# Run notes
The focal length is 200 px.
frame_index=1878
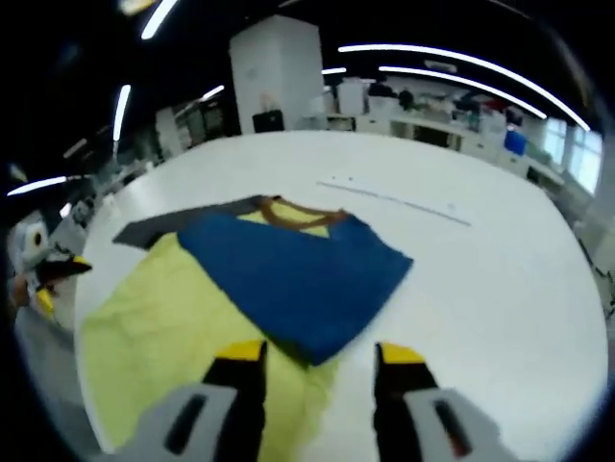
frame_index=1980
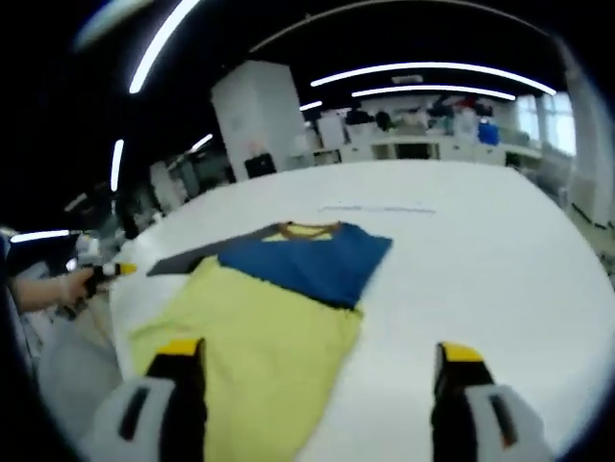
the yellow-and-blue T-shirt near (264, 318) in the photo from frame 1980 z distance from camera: 23.6 centimeters
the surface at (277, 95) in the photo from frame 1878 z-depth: 204.8 centimeters
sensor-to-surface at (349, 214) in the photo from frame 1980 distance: 45.0 centimeters
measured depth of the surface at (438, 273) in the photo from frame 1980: 22.9 centimeters
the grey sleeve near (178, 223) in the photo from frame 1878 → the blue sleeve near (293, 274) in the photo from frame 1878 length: 28.0 centimeters
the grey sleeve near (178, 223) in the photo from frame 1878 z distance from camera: 32.1 centimeters
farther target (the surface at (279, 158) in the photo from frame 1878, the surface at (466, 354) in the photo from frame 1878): the surface at (279, 158) in the photo from frame 1878
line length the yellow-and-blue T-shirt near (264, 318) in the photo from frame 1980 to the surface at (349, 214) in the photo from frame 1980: 30.3 centimeters
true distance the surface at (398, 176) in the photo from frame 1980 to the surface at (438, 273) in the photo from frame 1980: 50.7 centimeters
